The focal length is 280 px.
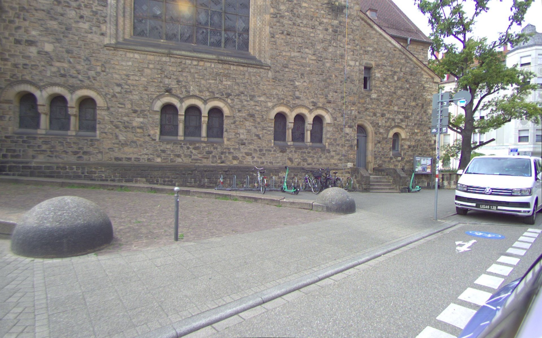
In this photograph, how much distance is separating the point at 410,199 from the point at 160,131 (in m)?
11.2

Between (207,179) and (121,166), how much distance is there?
358cm

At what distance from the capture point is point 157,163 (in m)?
12.2

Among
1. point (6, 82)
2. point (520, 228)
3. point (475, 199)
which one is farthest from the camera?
point (6, 82)

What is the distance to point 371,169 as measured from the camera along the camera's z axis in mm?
16547

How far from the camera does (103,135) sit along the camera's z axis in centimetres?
1172

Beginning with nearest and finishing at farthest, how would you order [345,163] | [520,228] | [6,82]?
1. [520,228]
2. [6,82]
3. [345,163]

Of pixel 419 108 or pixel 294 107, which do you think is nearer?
pixel 294 107

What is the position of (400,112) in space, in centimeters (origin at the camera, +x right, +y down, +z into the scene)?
(812, -311, 1707)

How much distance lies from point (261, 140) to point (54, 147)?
8564mm

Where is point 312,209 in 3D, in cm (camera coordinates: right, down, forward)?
(140, 130, 868)

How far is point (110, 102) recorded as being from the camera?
11772mm

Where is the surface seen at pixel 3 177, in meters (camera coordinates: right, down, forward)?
(-8.85, 0.37, 9.40)

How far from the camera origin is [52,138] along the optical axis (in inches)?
441

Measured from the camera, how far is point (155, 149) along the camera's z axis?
1227 cm

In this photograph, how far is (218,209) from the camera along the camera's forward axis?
7.72 m

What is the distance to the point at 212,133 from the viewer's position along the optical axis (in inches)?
525

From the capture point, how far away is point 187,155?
1263 cm

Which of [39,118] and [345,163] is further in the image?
[345,163]

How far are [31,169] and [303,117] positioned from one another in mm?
12010

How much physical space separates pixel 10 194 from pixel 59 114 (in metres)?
5.39

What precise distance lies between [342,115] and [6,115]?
14.6m
